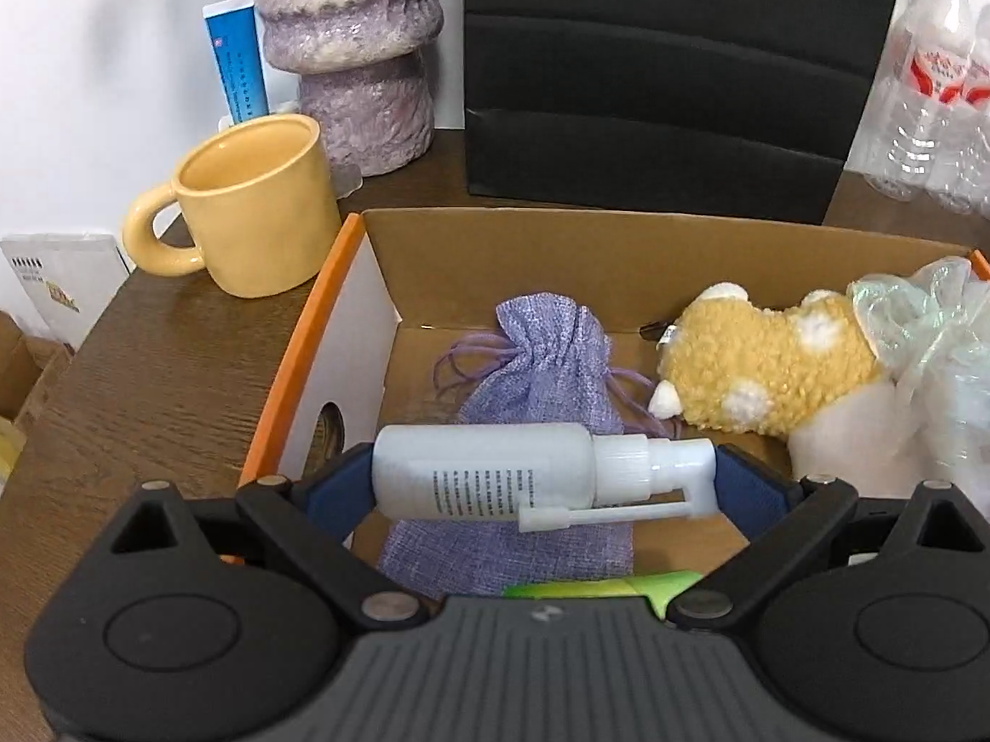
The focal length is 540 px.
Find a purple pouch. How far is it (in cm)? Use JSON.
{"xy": [540, 367], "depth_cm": 21.6}
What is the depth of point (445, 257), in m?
0.238
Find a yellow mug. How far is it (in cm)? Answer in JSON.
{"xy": [255, 205], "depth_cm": 24.6}
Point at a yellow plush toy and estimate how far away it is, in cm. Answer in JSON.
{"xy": [761, 367], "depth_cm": 19.9}
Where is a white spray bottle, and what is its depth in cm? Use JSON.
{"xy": [481, 470], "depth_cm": 13.2}
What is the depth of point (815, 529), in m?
0.076
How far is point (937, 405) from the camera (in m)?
0.159
